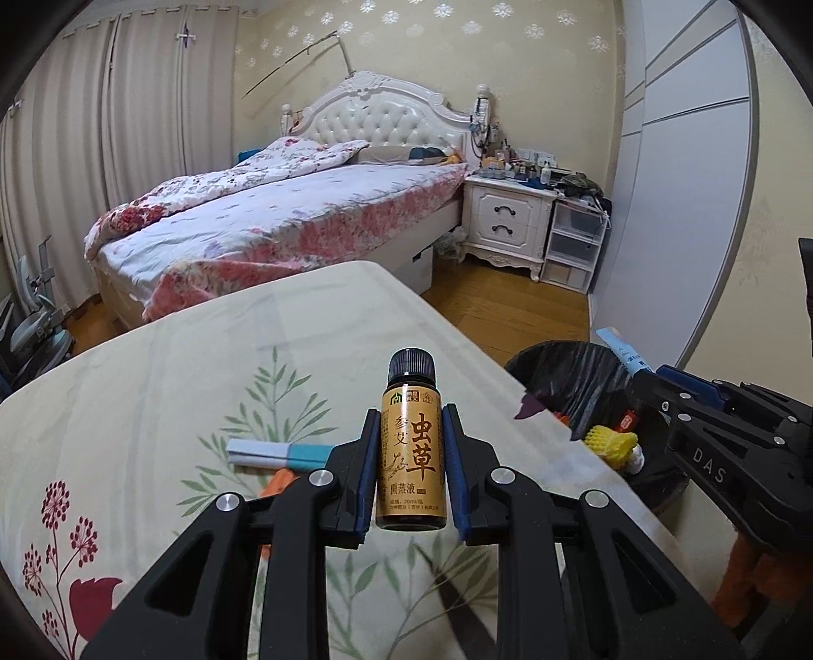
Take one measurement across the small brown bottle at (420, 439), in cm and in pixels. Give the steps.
Physical span: about 2.1 cm
Opposite edges: (380, 439), (442, 439)
Span in pixels = 442 - 380 = 62 px
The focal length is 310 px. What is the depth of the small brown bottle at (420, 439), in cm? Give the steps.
Depth = focal length * physical span / span in pixels = 310 * 2.1 / 62 = 10.5 cm
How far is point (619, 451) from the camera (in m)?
0.30
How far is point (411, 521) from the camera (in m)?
0.08
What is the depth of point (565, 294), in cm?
168.9
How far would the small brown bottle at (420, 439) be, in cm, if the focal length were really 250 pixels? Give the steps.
Depth = focal length * physical span / span in pixels = 250 * 2.1 / 62 = 8.5 cm
